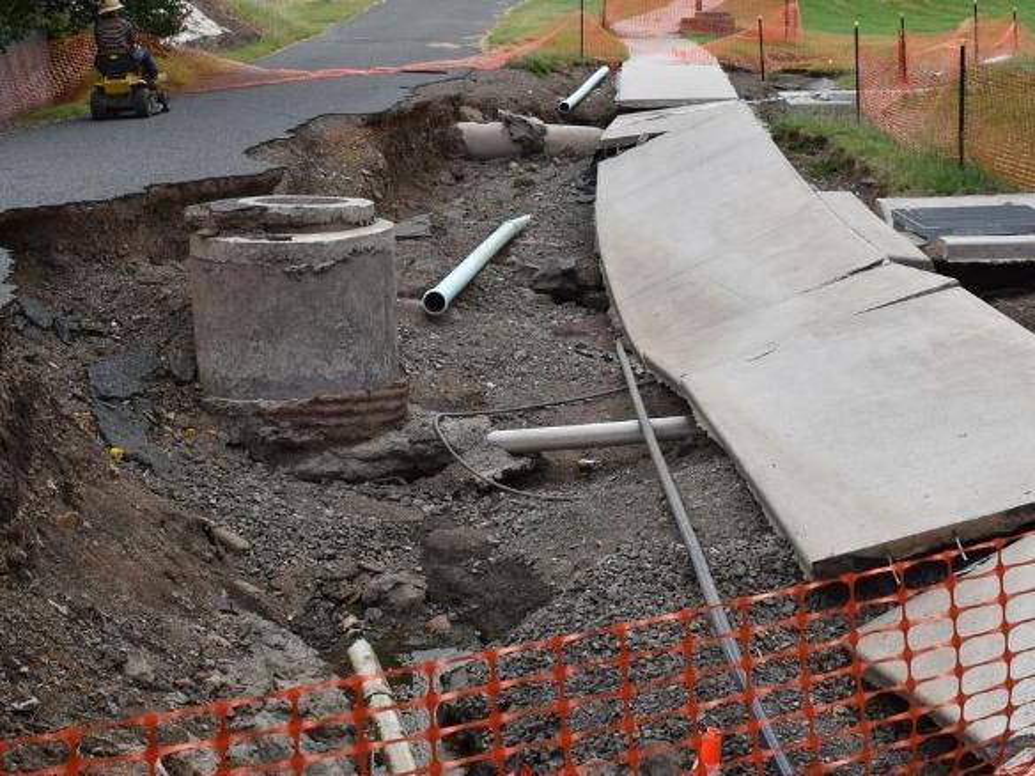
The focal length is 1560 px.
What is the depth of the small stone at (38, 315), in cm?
940.6
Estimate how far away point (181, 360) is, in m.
9.87
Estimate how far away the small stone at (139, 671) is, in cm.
638.7
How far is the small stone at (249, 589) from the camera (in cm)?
786.3
